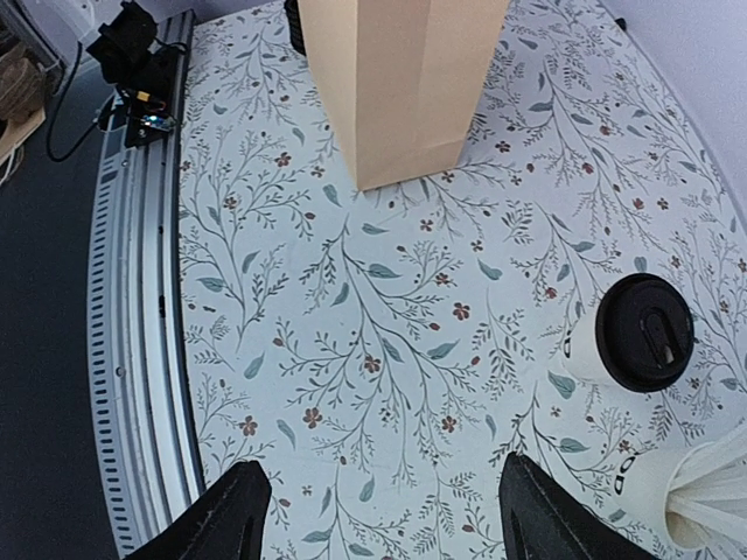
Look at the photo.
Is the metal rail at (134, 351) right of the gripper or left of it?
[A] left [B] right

[A] left

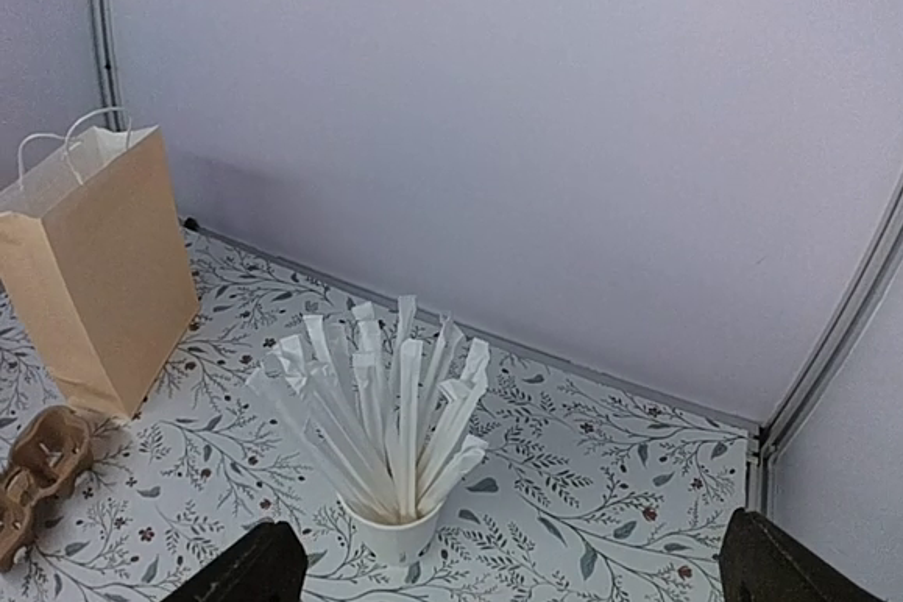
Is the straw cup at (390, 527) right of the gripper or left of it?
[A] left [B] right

[A] left

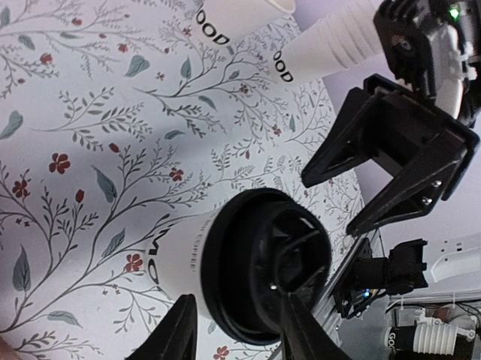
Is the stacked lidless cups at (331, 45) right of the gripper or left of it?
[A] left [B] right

[B] right

